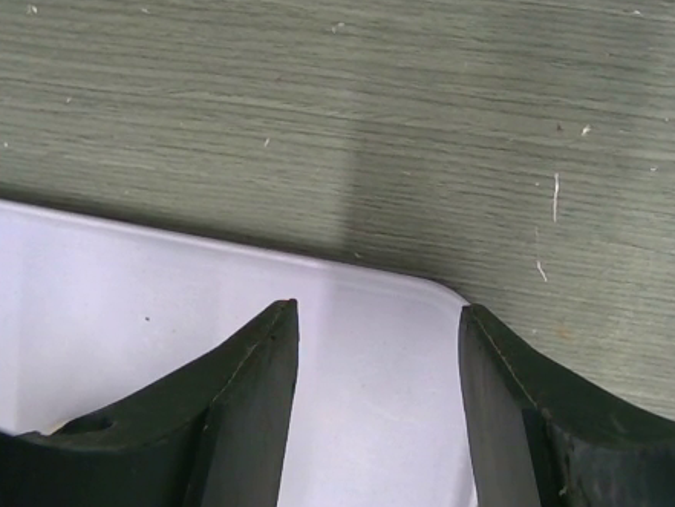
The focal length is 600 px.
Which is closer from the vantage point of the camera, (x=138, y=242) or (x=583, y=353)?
(x=583, y=353)

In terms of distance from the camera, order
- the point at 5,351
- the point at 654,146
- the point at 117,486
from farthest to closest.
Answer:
the point at 5,351
the point at 654,146
the point at 117,486

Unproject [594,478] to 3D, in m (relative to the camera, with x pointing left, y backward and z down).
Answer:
(-0.024, -0.053, 0.021)

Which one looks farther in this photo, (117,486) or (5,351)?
(5,351)

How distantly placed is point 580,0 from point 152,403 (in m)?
0.184

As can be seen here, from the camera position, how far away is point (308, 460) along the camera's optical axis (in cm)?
23.8

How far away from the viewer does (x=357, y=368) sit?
0.228m

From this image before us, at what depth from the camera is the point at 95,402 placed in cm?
25.3

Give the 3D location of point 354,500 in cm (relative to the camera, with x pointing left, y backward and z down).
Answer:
(-0.7, -23.6, 9.6)

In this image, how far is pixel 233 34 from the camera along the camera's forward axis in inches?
8.62

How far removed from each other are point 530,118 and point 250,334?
134 millimetres

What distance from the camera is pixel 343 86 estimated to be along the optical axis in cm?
21.4

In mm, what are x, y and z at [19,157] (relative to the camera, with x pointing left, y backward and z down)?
(124, -244, -38)

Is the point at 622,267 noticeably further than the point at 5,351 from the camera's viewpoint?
No

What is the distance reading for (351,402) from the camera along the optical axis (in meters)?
0.230

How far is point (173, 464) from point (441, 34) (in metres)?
0.179

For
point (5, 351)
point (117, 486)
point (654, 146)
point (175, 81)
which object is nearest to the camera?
point (117, 486)

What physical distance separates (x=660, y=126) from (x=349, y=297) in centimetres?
12.4

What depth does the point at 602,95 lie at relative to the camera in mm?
196

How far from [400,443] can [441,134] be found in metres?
0.117

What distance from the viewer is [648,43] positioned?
191 millimetres

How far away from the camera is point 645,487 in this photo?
47mm

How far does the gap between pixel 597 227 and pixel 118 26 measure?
0.189 meters
